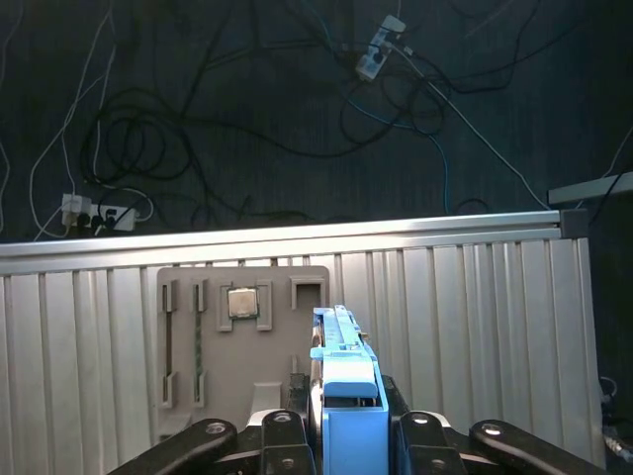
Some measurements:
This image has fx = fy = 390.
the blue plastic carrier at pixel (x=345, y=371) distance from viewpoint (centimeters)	13
